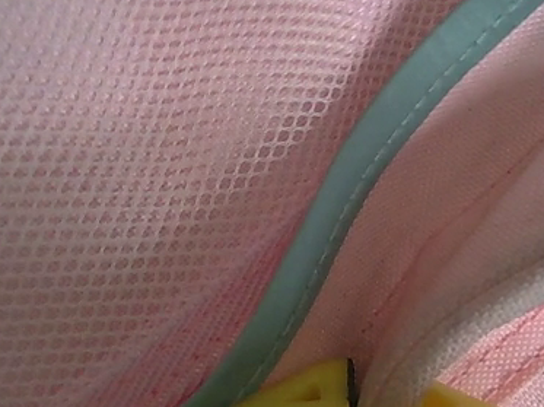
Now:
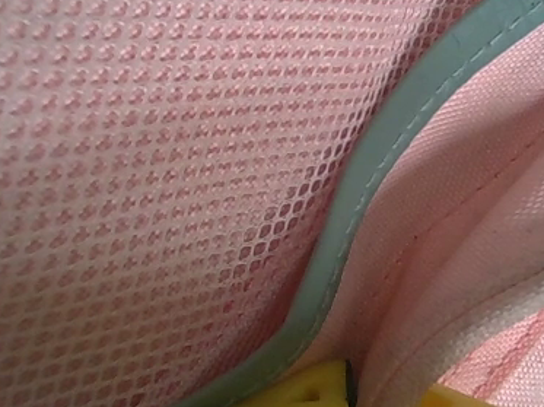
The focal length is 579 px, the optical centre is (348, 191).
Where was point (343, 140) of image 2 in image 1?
[276, 248]
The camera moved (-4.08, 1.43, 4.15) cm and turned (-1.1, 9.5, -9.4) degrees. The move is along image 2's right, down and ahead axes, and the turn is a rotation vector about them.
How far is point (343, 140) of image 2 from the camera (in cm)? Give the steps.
In image 1: (276, 248)
Lens distortion: small
Without the rotation = (276, 248) rotated by (1.1, -9.5, 9.4) degrees = (168, 218)
Disparity in x = 168 - 343 = -175 px
Pixels from centre = 168 - 348 = -180 px
Depth = (focal length * move right - pixels from centre * move ahead) / disparity = (579 * (-4.08) - (-180) * 4.15) / (-175) = (-2362.32 - (-747)) / (-175) = -1615.32 / (-175) = 9.2 cm
